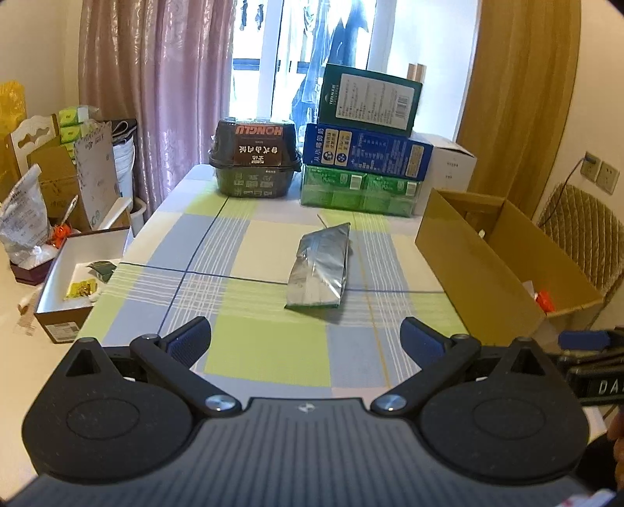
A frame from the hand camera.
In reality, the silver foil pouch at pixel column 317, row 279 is 7.8 cm wide.
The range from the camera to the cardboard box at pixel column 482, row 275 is 36.6 cm.
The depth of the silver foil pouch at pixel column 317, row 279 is 40.6 cm.
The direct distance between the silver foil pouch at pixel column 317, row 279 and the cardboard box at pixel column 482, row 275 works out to 24.2 cm.
